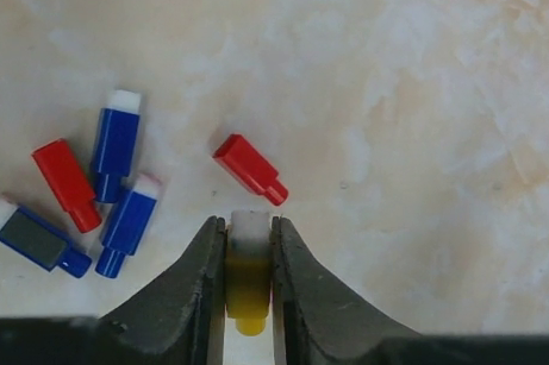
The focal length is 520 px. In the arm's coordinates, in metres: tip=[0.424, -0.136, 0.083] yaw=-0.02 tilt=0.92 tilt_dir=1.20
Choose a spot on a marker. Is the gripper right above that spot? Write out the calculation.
Marker: at (11, 221)
Going straight down, the gripper lands at: (183, 209)
Error right in the image ≈ -0.063 m
Error up in the image ≈ 0.000 m
Image right, in the arm's axes = (cos(yaw), sin(yaw)) = (cos(-0.02), sin(-0.02)) = (1.000, -0.020)
Image up, in the arm's axes = (-sin(yaw), cos(yaw)) = (0.020, 1.000)
Move = error right × image right + error up × image up = -0.063 × (1.000, -0.020) + 0.000 × (0.020, 1.000) = (-0.063, 0.001) m
Goal = tip + move = (0.424, -0.136) + (-0.063, 0.001) = (0.361, -0.135) m
Length of the move = √((-0.063)² + 0.001²) = 0.063 m
Lined up (within 0.02 m)? 0.063 ≥ 0.02, so no
